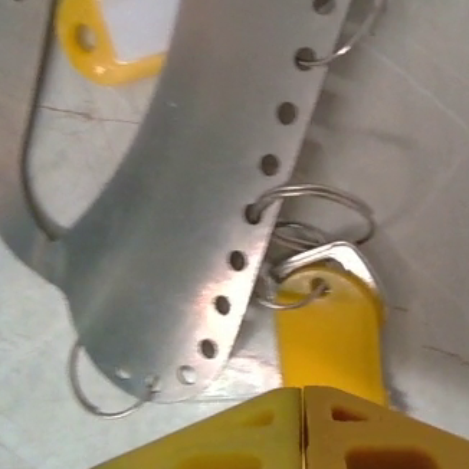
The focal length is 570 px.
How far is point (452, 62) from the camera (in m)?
0.104
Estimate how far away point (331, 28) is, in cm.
10.1
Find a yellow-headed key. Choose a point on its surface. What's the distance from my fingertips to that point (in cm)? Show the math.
Where the fingertips would meet: at (301, 419), depth ≈ 9.3 cm
Yellow-headed key: at (328, 334), depth ≈ 11.2 cm
Forward = object depth − fingertip depth = 11.2 − 9.3 = 1.9 cm
Right of the fingertips ≈ 0.6 cm
Down from the fingertips ≈ -1.0 cm
Distance = √(forward² + right² + down²) = √(1.9² + 0.6² + (-1.0)²) = 2.2 cm
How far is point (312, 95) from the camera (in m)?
0.104
